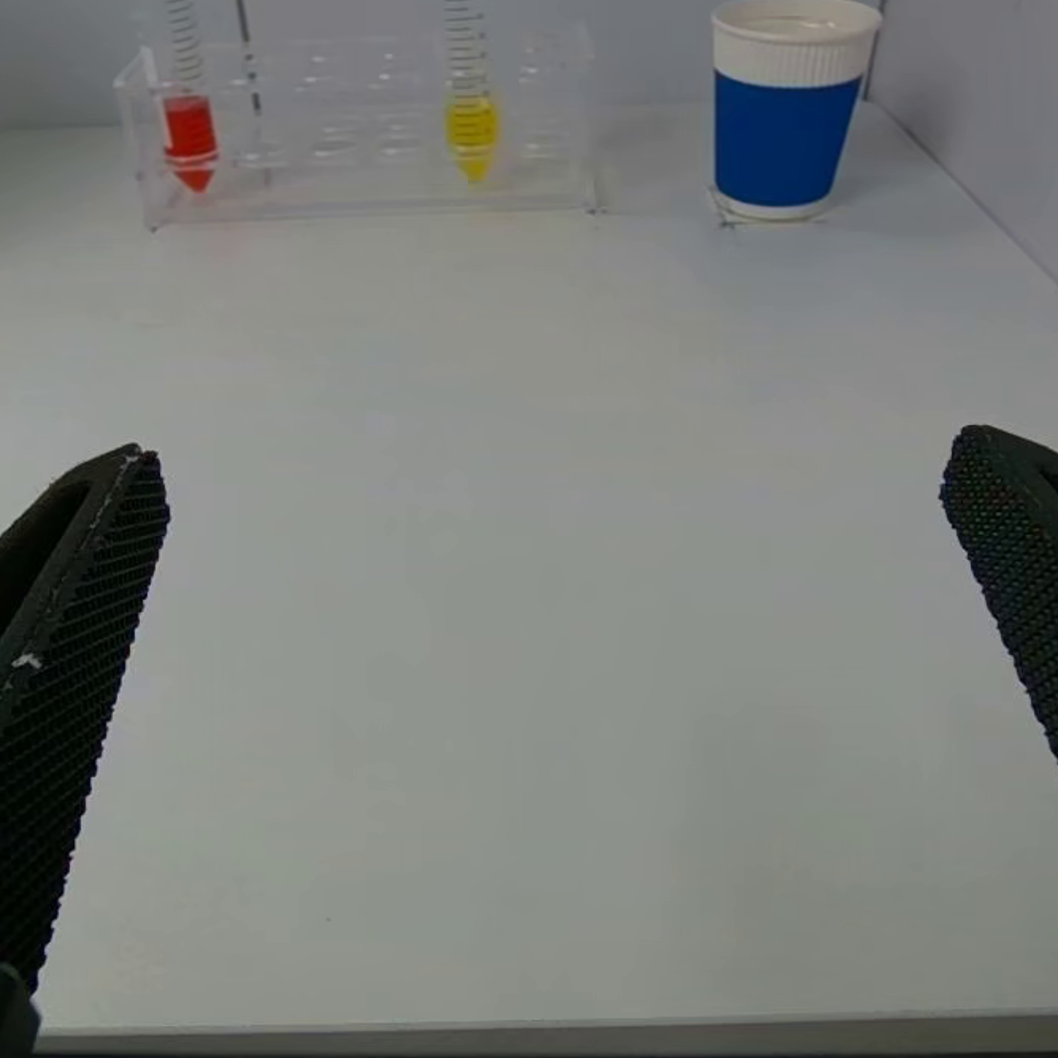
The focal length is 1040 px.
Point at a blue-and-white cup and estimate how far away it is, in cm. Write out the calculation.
Pixel: (795, 40)
Edge pixels: (716, 107), (854, 107)
Span in pixels = 854 - 716 = 138 px
True span ≈ 6.3 cm
Distance = focal length * true span / span in pixels = 1040 * 6.3 / 138 = 47.5 cm
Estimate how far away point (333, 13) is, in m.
0.640
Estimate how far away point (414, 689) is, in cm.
28.4
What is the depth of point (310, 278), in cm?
48.8
